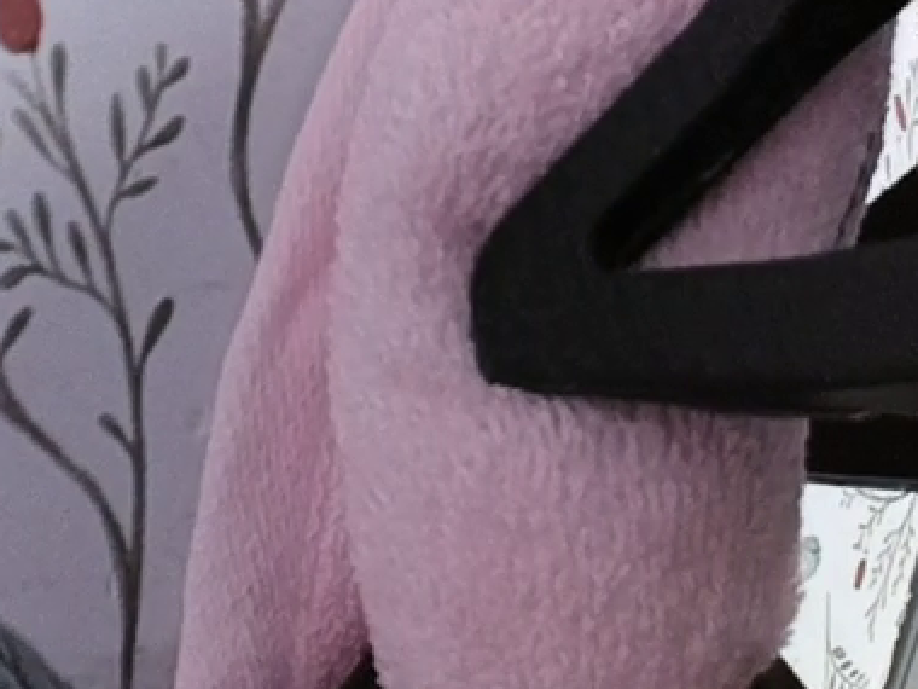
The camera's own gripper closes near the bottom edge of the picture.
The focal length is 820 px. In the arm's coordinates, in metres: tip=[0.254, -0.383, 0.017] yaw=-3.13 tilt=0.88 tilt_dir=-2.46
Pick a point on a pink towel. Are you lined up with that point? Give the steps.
Pink towel: pixel (564, 576)
Where the gripper would land if it went straight down: (567, 680)
Gap right in the picture ~ -0.014 m
Gap up in the picture ~ 0.020 m
Picture right, in the arm's axes = (cos(yaw), sin(yaw)) = (cos(-3.13), sin(-3.13)) = (-1.000, -0.012)
Picture up, in the arm's axes = (-sin(yaw), cos(yaw)) = (0.012, -1.000)
Move = gap right * picture right + gap up * picture up = -0.014 * (-1.000, -0.012) + 0.020 * (0.012, -1.000) = (0.014, -0.020) m
Goal = tip + move = (0.254, -0.383) + (0.014, -0.020) = (0.268, -0.403) m
Distance to move = sqrt(0.014**2 + (-0.020)**2) = 0.024 m
Lined up (within 0.02 m)? 0.024 >= 0.02, so no
